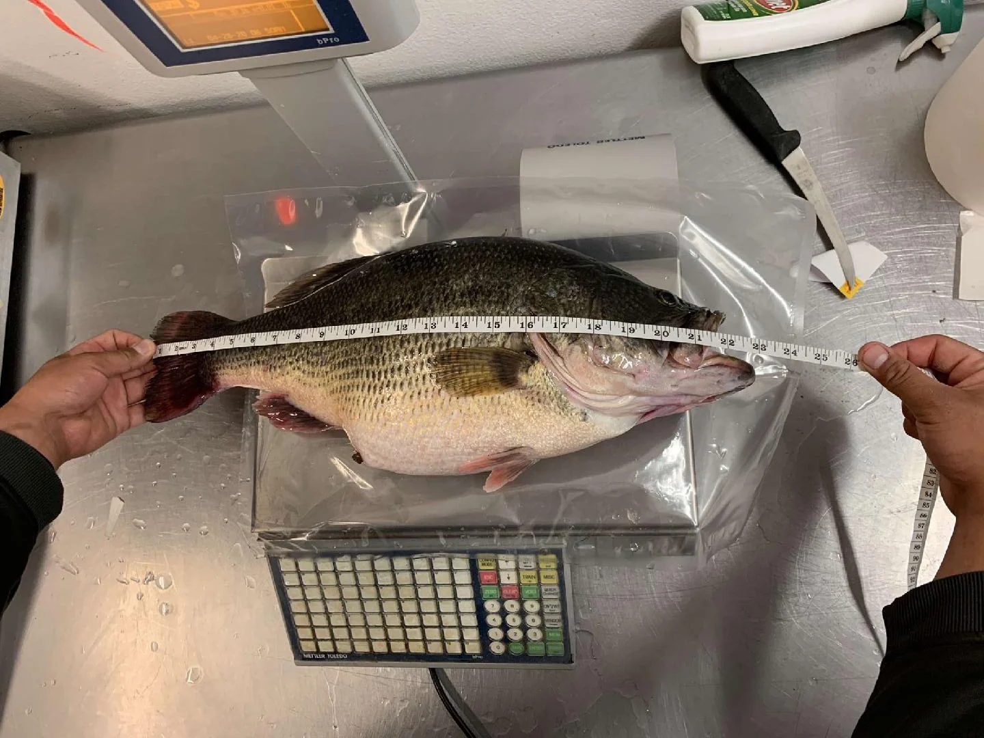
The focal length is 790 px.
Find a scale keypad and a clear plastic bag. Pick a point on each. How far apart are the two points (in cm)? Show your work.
Scale keypad: at (427, 606), depth: about 72.6 cm
Clear plastic bag: at (592, 481), depth: about 74.6 cm
Gap in the image plane: about 19.1 cm
Depth gap = 74.6 - 72.6 = 2.0 cm
Straight-line distance = sqrt(gap in the image plane^2 + depth gap^2) = sqrt(19.1^2 + 2.0^2) = 19.2 cm
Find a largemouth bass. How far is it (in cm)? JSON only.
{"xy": [455, 370], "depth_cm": 68.6}
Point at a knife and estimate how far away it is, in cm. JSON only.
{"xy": [776, 149], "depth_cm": 81.6}
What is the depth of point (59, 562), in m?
0.834
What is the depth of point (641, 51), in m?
0.885
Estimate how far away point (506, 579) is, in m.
0.709
